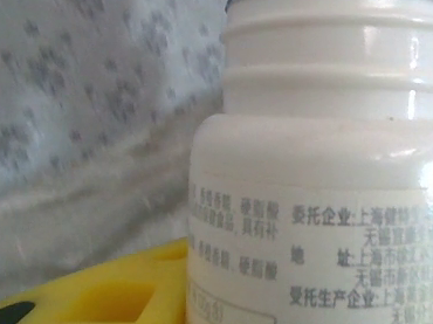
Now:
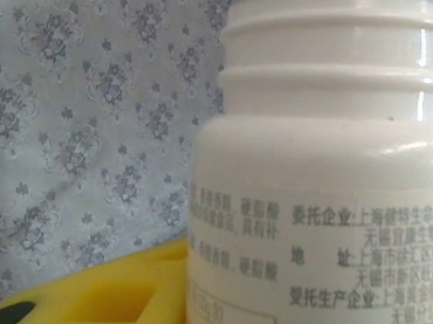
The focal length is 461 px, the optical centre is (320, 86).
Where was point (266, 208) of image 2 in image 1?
moved
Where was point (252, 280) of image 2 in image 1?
moved
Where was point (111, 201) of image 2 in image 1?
[225, 17]
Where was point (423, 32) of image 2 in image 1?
moved
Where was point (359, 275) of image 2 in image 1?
moved
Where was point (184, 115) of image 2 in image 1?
out of view
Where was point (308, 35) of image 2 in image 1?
moved
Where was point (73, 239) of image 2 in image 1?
[191, 48]
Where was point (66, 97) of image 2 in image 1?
out of view
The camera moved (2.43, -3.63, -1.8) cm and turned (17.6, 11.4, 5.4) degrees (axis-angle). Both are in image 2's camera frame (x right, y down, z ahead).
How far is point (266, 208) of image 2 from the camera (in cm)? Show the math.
Same point in image 1: it moved, so can't triangulate
Depth by eye ≈ 5.1 cm
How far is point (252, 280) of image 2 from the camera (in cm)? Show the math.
Same point in image 1: it moved, so can't triangulate
Depth by eye ≈ 5.1 cm
